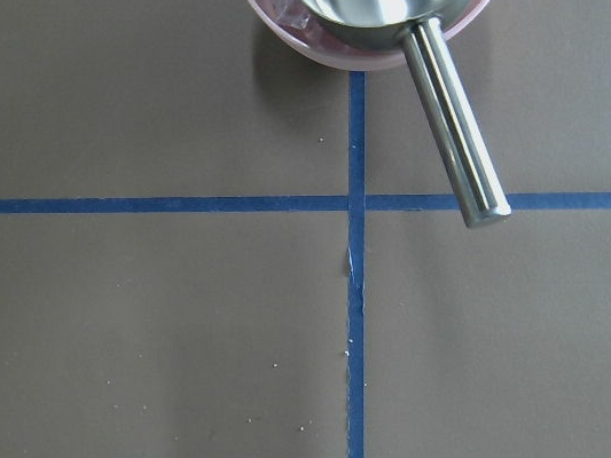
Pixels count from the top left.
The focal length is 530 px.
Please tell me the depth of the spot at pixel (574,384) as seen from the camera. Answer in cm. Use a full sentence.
Looking through the camera, the spot at pixel (574,384) is about 32.1 centimetres away.
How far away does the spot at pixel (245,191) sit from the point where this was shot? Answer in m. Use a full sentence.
The spot at pixel (245,191) sits 0.345 metres from the camera.
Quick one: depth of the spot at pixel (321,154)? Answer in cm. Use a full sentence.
The spot at pixel (321,154) appears at a camera distance of 34.2 centimetres.
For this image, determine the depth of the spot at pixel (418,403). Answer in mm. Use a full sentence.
The range from the camera to the spot at pixel (418,403) is 328 millimetres.
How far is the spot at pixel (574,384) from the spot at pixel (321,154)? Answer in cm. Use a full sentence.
A string stretched from the spot at pixel (574,384) to the spot at pixel (321,154) would measure 20.7 centimetres.
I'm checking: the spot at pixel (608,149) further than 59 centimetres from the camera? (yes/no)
No.
